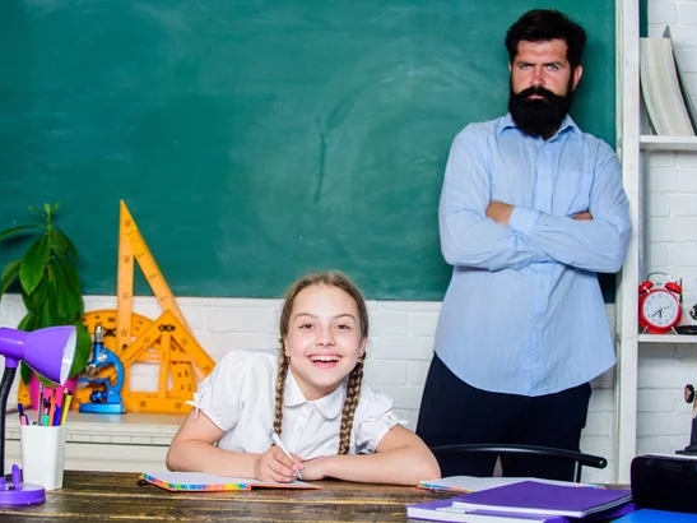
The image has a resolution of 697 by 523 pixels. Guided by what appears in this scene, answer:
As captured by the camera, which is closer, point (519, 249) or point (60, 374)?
point (60, 374)

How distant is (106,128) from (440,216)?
3.99ft

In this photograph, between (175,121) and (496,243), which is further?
(175,121)

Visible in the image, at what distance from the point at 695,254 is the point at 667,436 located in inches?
23.4

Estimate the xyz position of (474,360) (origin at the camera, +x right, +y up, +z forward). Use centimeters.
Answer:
(36, -28, 292)

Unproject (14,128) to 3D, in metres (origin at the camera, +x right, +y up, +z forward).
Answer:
(-1.14, 0.45, 3.48)

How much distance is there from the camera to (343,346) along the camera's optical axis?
201 cm

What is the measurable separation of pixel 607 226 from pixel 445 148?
68 centimetres

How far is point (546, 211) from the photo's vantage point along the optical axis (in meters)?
3.00

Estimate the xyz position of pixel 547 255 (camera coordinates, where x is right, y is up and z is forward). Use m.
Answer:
(0.55, 0.02, 2.85)

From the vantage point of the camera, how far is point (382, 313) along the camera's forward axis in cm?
334

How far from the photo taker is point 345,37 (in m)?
3.38

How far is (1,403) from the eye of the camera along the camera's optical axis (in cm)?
152

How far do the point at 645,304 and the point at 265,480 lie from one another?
1.76 metres

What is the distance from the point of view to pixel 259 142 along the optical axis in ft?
11.1

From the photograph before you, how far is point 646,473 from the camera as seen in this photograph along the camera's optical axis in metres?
1.40

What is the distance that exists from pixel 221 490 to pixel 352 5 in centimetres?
217

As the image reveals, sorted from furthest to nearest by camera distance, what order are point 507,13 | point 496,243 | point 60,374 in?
point 507,13
point 496,243
point 60,374

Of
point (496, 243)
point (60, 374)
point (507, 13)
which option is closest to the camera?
point (60, 374)

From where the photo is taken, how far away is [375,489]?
1.67 m

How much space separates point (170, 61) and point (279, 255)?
2.47 feet

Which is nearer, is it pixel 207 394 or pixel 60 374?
pixel 60 374

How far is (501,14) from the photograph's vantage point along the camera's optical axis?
11.0 ft
